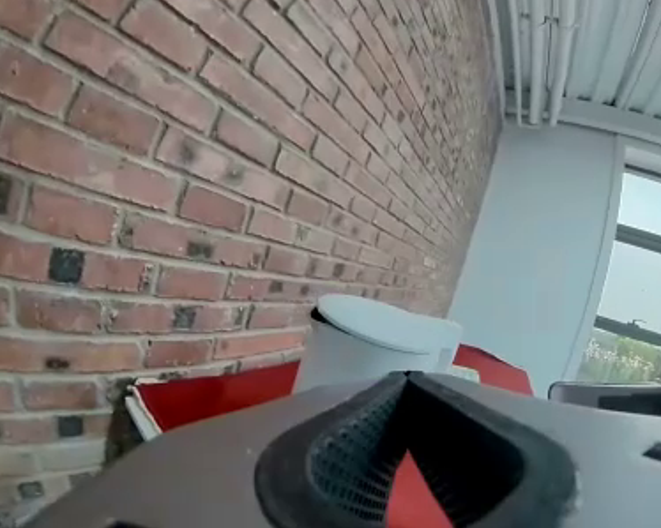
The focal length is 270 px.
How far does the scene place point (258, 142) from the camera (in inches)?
16.23

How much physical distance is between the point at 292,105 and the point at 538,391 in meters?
2.339

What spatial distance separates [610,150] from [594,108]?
1.309ft

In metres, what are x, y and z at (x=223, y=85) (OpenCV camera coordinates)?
(-0.162, -0.244, 0.334)

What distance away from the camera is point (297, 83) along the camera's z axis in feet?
1.366

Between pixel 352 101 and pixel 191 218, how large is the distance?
40.0 centimetres

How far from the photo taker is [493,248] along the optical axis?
1.858m

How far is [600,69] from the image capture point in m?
1.008

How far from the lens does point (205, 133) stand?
0.347m

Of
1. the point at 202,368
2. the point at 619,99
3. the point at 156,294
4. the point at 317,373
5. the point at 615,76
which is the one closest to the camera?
the point at 317,373

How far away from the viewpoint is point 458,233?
1.575 meters

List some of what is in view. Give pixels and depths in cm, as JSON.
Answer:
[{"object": "kettle", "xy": [375, 336], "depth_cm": 20.9}]

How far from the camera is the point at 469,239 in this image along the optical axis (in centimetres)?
186.8

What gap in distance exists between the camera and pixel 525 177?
5.706ft

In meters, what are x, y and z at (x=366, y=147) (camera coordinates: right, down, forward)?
(0.080, -0.286, 0.614)

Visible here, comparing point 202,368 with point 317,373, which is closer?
point 317,373

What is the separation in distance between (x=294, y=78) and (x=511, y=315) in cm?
209.4

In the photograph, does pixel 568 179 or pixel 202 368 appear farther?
pixel 568 179
